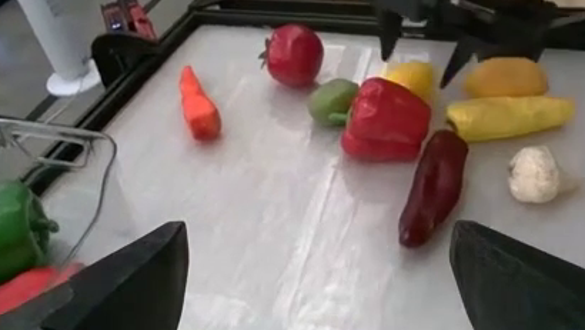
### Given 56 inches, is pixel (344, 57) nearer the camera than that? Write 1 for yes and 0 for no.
1

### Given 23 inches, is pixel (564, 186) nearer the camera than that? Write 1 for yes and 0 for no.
1

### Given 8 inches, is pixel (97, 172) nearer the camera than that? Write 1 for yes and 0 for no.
0

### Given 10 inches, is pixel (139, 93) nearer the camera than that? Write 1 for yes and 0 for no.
0

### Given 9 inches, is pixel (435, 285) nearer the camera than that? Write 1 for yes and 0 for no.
0

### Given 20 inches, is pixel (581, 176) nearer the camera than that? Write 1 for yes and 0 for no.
1

